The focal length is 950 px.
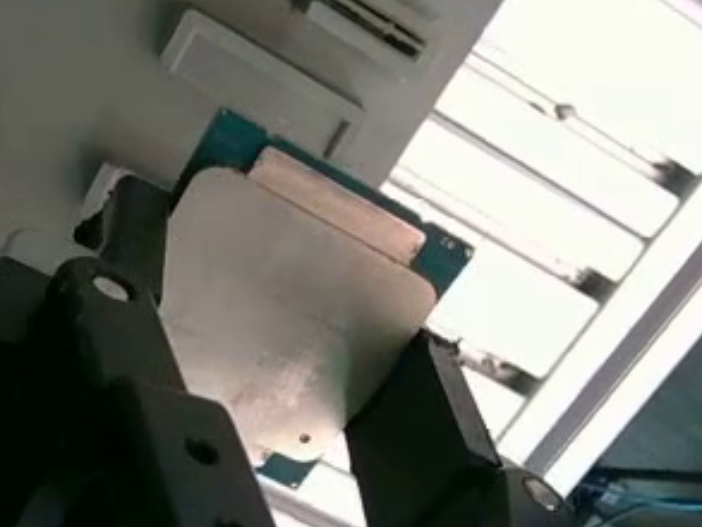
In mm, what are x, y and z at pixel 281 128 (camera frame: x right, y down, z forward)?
(-20, -37, 265)

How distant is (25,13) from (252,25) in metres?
0.062

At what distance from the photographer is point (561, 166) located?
0.995ft

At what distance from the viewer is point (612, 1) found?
28.8 centimetres

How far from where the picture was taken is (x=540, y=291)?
1.038 feet

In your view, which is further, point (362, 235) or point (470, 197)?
point (470, 197)

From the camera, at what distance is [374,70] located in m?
0.275

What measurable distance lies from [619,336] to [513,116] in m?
0.085

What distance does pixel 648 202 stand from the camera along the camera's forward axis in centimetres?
31.2

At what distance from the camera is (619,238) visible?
31.5 cm

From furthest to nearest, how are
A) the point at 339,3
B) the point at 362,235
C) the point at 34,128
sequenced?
the point at 34,128 > the point at 339,3 > the point at 362,235

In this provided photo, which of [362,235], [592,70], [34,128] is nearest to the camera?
[362,235]

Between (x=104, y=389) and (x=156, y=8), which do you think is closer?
(x=104, y=389)

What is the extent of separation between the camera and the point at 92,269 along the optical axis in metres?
0.109

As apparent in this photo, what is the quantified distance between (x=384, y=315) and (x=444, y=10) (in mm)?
150

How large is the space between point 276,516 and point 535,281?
12.0 cm

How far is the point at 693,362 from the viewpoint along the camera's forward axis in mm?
1322

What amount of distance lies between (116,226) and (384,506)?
5.6 centimetres

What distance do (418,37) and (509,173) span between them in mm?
66

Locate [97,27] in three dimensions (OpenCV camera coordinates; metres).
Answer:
(-0.070, -0.065, 0.259)

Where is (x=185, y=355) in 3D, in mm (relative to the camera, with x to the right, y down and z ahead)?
(-25, 14, 143)

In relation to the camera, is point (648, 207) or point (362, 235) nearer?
point (362, 235)

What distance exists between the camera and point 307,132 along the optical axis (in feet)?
0.876
